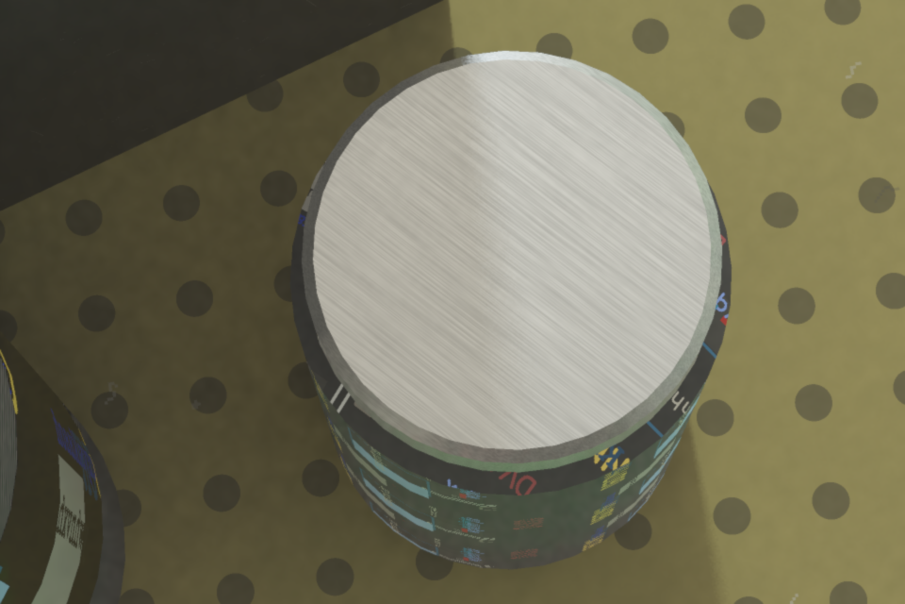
Which sits further from the lens, the surface at (x=891, y=257) or the jar at (x=509, y=304)?
The surface at (x=891, y=257).

What depth would a depth sensor at the camera report for the surface at (x=93, y=272)?
~66.5 cm.

Where along the depth axis is the surface at (x=858, y=329), counting from the camera?
~66.1 cm.

